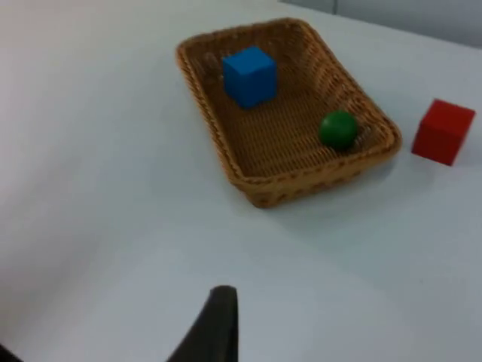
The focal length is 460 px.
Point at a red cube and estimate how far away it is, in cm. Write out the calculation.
Pixel: (444, 127)
Endpoints: (432, 159), (453, 104)
Size in pixels = √((453 - 432)² + (159 - 104)²) = 59 px
True size ≈ 6.4 cm
Depth = focal length × true size / size in pixels = 460 × 6.4 / 59 = 49.9 cm
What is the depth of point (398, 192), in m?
0.50
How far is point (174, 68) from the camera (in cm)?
68.4
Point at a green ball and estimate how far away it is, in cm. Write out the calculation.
Pixel: (339, 128)
Endpoints: (320, 123), (356, 135)
Size in pixels = √((356 - 320)² + (135 - 123)²) = 38 px
True size ≈ 4.2 cm
Depth = focal length × true size / size in pixels = 460 × 4.2 / 38 = 50.8 cm
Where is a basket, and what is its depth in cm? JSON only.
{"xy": [273, 157], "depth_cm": 53.0}
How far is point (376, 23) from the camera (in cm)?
78.4
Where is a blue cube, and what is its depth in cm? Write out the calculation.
Pixel: (250, 69)
Endpoints: (224, 87), (275, 67)
Size in pixels = √((275 - 224)² + (87 - 67)²) = 55 px
True size ≈ 7.3 cm
Depth = focal length × true size / size in pixels = 460 × 7.3 / 55 = 61.1 cm
